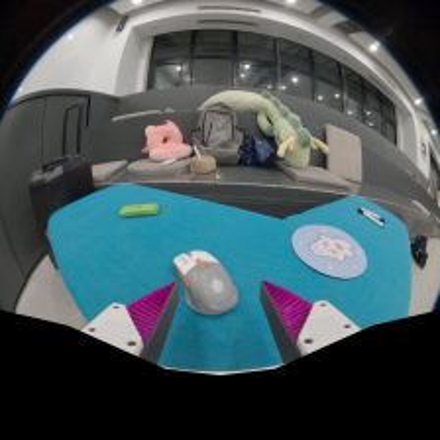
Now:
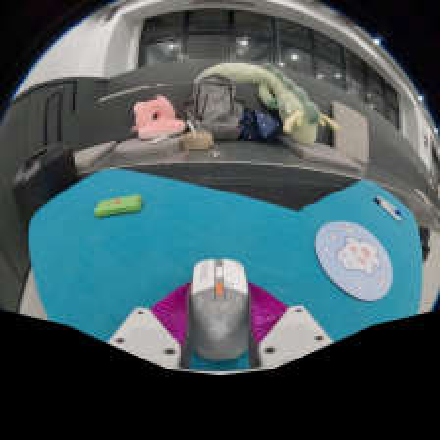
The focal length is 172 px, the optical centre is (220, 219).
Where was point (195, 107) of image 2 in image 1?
[201, 133]
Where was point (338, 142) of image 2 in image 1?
[331, 163]
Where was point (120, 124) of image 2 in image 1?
[132, 145]
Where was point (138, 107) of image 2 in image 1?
[149, 130]
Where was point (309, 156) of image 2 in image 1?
[300, 177]
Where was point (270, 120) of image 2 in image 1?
[266, 146]
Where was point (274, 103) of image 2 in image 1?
[270, 130]
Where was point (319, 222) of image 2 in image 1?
[298, 225]
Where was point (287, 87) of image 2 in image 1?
[283, 114]
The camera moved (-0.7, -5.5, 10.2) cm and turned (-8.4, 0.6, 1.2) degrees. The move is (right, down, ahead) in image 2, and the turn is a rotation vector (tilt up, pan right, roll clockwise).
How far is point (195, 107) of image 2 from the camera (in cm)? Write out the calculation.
Match in image 1: (201, 133)
Lens distortion: too large to triangulate
Depth by eye ≈ 82.2 cm
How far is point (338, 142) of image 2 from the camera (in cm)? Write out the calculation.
Match in image 1: (331, 163)
Lens distortion: too large to triangulate
Depth by eye ≈ 98.2 cm
